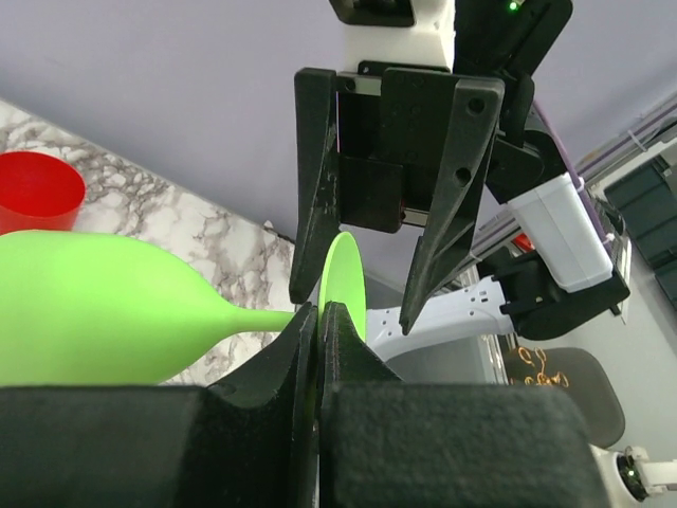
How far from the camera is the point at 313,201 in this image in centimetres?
21.8

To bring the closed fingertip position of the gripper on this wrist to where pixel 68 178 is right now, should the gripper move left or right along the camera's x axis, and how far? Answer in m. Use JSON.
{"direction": "left", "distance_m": 0.277}

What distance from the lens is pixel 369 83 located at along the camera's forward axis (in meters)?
0.22

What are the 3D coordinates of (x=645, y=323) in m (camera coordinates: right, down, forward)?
(1.501, 0.315, 2.028)

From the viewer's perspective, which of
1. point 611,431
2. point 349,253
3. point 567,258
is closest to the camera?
point 349,253

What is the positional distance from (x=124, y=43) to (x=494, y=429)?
27.82 inches

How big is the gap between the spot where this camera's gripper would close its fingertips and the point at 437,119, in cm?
12.5

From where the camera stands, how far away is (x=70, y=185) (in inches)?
16.80

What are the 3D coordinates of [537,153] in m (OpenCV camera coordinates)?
(0.147, -0.079, 0.309)

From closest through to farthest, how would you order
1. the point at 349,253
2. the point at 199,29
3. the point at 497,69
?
1. the point at 349,253
2. the point at 497,69
3. the point at 199,29

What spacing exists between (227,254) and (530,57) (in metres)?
0.55

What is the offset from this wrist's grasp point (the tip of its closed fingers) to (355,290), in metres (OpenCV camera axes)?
(0.013, -0.004, 0.044)

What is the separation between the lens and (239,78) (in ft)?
2.01

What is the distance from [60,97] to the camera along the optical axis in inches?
25.00

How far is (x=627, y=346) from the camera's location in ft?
6.01

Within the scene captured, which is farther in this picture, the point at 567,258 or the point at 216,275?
the point at 216,275

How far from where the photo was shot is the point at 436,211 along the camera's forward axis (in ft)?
0.66

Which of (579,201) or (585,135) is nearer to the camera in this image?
(579,201)

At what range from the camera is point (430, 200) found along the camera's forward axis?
25.1 centimetres

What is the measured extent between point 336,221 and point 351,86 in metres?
0.08

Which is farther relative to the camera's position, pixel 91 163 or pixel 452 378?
pixel 452 378

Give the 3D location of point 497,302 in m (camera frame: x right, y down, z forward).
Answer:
(0.189, 0.052, 0.503)

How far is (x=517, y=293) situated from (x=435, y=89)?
352 mm

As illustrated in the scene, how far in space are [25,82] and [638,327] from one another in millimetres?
2412

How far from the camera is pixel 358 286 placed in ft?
0.65

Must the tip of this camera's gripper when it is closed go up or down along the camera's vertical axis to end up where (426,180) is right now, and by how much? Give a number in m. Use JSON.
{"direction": "up", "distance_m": 0.065}

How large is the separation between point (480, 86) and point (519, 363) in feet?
3.98
